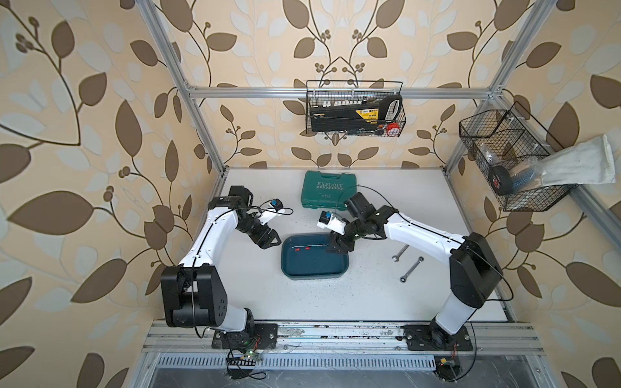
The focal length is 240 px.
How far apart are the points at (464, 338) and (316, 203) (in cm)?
69.0
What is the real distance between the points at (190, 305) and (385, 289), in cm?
64.3
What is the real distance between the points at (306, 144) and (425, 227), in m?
0.731
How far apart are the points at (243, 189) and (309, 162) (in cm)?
57.2
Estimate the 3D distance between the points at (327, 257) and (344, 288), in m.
0.130
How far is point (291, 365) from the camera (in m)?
0.713
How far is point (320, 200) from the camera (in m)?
1.042
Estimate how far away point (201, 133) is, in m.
1.071
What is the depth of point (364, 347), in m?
0.746
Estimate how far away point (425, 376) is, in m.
0.693
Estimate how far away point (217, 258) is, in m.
0.486
